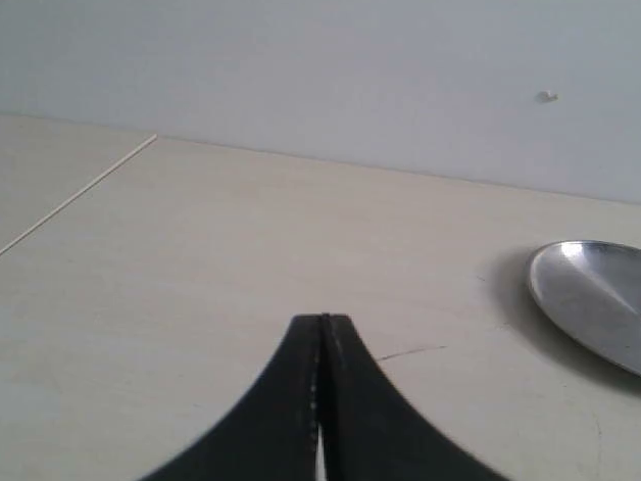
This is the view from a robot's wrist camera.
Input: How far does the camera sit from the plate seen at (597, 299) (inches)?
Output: 18.5
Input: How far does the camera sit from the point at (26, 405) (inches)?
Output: 13.0
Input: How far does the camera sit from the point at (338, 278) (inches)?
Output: 18.6
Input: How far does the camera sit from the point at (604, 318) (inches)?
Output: 17.7
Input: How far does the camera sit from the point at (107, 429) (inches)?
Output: 12.6
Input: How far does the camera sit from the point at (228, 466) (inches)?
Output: 2.5
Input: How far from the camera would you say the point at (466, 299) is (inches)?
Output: 18.1
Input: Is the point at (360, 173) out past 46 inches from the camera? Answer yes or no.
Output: no
